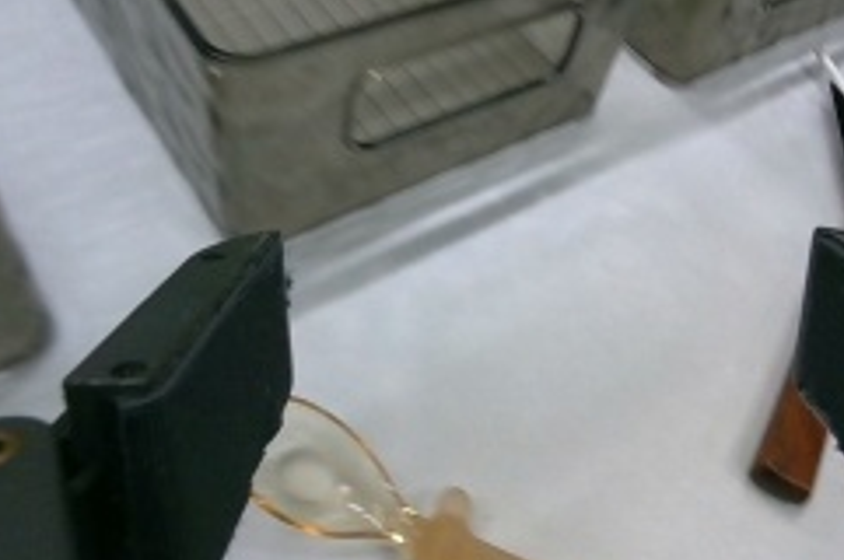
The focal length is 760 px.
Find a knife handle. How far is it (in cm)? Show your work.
Location: (793, 442)
Edge pixels: (768, 430), (825, 450)
Apparent size = √((825 − 768)² + (450 − 430)²) = 60 px
Real size ≈ 1.7 cm
Distance from the camera = focal length × real size / apparent size = 760 × 1.7 / 60 = 21.5 cm
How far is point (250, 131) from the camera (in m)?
0.19
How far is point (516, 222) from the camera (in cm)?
25.5
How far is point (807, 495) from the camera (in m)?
0.20
